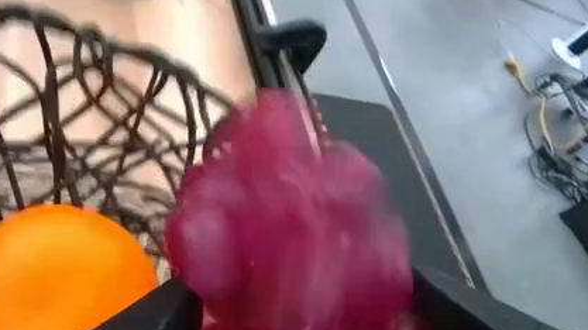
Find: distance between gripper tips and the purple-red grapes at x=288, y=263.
About 0.9 in.
